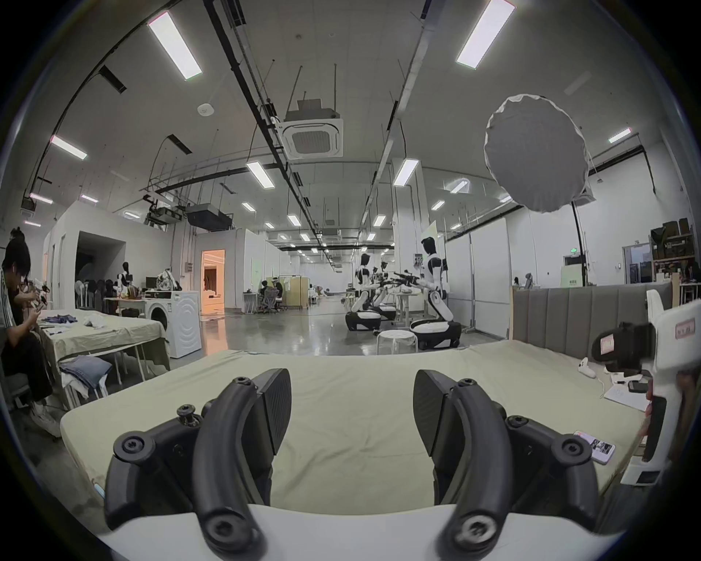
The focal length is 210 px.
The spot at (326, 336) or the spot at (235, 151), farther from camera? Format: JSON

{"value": "spot at (235, 151)"}

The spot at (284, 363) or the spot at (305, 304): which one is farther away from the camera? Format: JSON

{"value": "spot at (305, 304)"}

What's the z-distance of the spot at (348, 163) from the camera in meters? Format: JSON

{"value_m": 6.73}

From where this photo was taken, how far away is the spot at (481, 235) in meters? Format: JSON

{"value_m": 3.01}

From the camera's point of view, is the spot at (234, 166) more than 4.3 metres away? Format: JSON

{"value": true}

